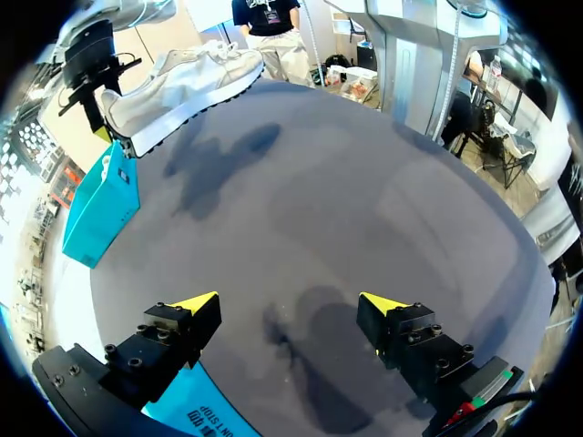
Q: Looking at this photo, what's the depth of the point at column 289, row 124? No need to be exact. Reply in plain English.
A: The point at column 289, row 124 has a depth from the camera of 0.43 metres.
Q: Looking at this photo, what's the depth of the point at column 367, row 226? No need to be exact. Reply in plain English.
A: The point at column 367, row 226 has a depth from the camera of 0.27 metres.
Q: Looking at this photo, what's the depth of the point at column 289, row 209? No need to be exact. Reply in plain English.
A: The point at column 289, row 209 has a depth from the camera of 0.31 metres.
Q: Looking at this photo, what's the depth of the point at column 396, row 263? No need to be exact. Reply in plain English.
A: The point at column 396, row 263 has a depth from the camera of 0.24 metres.
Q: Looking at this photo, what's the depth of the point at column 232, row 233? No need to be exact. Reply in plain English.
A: The point at column 232, row 233 has a depth from the camera of 0.31 metres.
